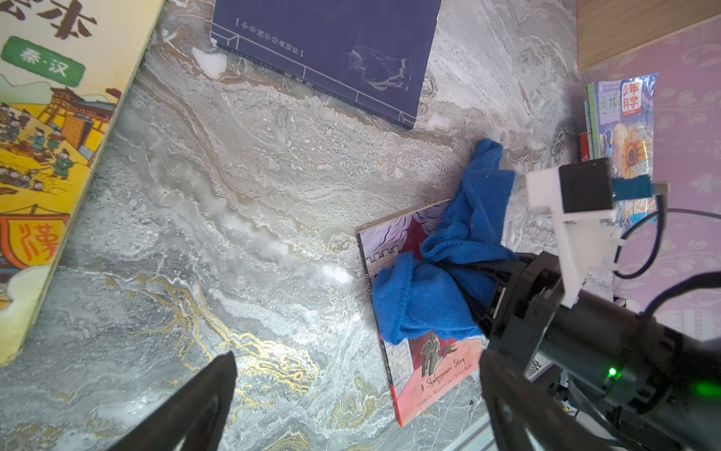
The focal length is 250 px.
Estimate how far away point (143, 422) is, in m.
0.064
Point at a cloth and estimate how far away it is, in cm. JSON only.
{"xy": [419, 303], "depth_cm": 22.6}
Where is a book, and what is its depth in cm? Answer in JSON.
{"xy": [354, 49], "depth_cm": 22.4}
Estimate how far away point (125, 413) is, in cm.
15.9
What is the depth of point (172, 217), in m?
0.169
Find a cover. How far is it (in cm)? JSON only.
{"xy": [429, 362], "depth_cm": 28.6}
